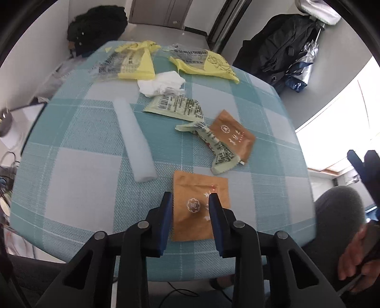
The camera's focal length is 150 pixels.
Between the crumpled green wrapper located at (215, 147) and the checked table located at (79, 193), the one that comes first in depth is the checked table.
In the real scene, the checked table located at (79, 193) and the crumpled green wrapper located at (215, 147) are separated by 14 centimetres, point to point.
From where the picture was taken, pixel (100, 220) is about 10 centimetres away.
